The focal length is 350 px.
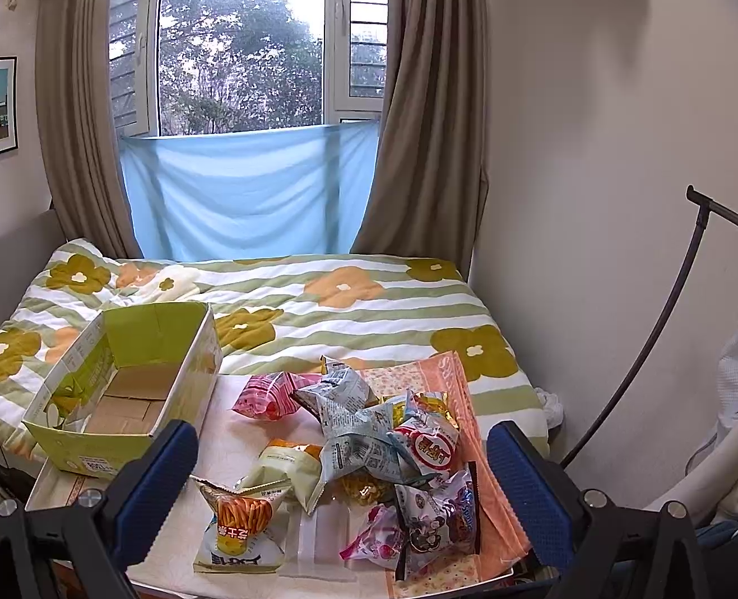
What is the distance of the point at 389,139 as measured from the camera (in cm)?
147.1

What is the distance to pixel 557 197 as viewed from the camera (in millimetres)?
1015

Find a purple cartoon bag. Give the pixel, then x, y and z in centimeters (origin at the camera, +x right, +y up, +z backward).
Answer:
[440, 522], at (7.5, -21.4, -28.0)

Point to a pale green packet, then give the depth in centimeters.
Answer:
[292,468], 34.9 centimeters

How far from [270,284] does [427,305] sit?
577 mm

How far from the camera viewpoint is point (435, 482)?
0.35 meters

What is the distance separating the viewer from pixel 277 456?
0.36 metres

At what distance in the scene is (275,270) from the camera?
133.4 centimetres

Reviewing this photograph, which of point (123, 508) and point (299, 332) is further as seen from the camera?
point (299, 332)

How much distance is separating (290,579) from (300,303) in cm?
94.0

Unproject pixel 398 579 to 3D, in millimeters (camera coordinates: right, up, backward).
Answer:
(37, -281, -263)

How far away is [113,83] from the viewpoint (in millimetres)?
1153

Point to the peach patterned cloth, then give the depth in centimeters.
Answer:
(499, 510), 31.3 centimeters

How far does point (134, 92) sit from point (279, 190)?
3.270ft

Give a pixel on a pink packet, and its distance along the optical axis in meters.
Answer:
[267, 396], 0.435 meters

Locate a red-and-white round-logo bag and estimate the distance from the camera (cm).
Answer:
(432, 443), 37.9 cm

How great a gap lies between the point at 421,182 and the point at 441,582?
160.8 centimetres

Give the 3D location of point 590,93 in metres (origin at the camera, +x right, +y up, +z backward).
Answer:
(0.684, 0.635, -0.740)

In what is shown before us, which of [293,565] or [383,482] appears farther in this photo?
[383,482]

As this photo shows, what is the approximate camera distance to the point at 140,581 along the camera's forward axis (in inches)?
8.55

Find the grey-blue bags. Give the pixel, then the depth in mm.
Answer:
(356,438), 358 mm

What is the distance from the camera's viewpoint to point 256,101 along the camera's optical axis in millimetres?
1429
